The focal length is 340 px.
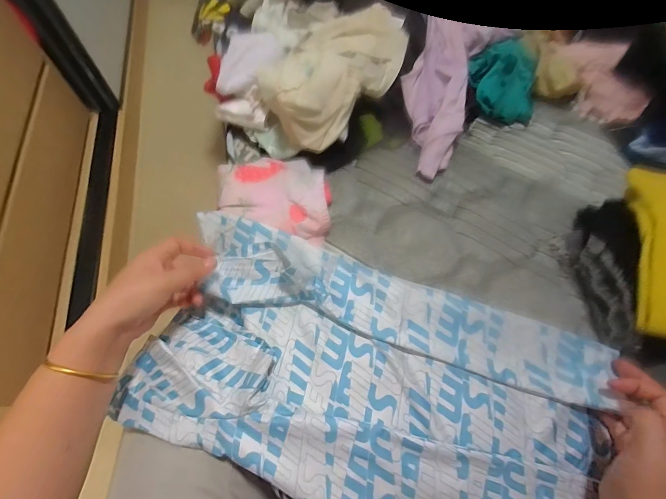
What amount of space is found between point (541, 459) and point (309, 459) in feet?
0.84

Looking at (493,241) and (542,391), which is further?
(493,241)

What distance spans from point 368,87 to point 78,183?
2.960 ft

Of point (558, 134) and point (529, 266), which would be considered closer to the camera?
point (529, 266)

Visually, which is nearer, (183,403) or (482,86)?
(183,403)

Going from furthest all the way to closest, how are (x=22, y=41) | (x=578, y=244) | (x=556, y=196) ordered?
1. (x=22, y=41)
2. (x=556, y=196)
3. (x=578, y=244)

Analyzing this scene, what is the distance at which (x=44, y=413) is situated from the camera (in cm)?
30.4

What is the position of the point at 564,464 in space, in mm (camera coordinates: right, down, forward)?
(255, 237, 370)

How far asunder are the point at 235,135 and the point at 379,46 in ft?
0.91

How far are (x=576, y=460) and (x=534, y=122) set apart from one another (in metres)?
0.55

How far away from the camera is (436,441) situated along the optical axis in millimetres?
365

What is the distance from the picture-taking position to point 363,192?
1.723 ft

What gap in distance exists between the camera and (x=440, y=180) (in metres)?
0.54

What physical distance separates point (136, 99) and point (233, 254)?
3.687 feet

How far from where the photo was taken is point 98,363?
0.34 meters

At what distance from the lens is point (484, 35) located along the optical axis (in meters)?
0.57

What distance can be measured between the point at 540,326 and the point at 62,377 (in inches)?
21.04

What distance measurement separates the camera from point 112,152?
1.04 metres

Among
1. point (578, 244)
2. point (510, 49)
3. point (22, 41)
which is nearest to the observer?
point (578, 244)

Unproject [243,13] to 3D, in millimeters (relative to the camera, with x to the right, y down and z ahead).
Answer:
(-171, -455, 645)

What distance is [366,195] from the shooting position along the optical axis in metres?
0.52

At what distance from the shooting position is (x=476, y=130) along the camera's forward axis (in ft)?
1.97

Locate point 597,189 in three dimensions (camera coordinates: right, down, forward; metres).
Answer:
(0.439, -0.100, 0.557)
